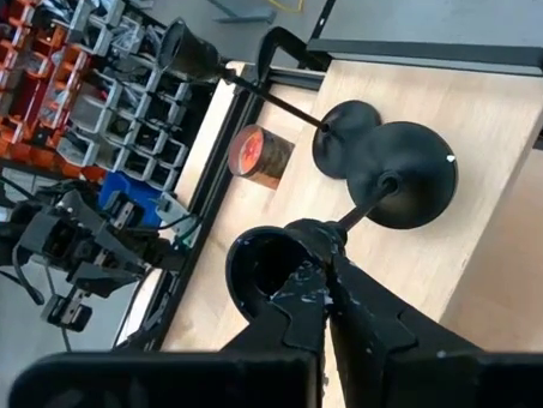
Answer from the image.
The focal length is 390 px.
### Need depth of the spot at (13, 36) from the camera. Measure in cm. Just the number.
182.1

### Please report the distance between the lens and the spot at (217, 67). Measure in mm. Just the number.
233

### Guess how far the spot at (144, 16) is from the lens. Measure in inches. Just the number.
81.5

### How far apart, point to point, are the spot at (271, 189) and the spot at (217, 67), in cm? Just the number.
35.9

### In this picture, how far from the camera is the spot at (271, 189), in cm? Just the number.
58.6

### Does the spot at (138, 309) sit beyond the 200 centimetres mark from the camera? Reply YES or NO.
NO.

